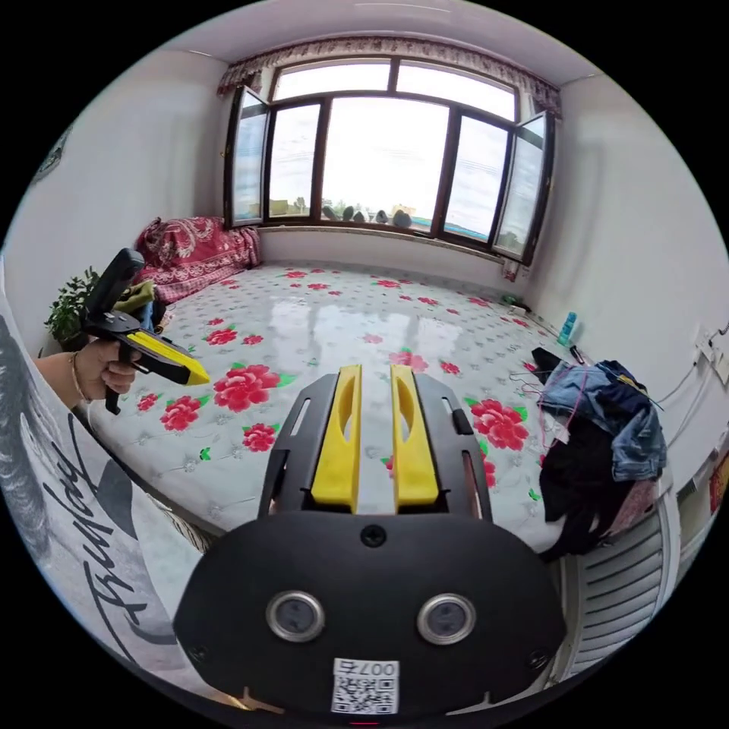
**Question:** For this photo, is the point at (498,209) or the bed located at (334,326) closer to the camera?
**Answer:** bed located at (334,326)

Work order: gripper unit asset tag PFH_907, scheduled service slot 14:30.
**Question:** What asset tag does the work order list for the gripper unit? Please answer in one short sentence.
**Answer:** The asset tag listed is PFH_907.

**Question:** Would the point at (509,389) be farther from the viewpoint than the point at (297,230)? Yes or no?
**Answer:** no

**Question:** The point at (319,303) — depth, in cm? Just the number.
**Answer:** 105.3

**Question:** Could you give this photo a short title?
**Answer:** Bright room with open windows

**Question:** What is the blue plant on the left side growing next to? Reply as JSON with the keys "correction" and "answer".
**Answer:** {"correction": "The plant is green, not blue", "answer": "It is beside the floral-covered surface, near the white wall"}

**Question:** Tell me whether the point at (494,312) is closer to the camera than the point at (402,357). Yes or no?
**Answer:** no

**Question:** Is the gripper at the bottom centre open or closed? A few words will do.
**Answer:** Open, with a gap between the jaws

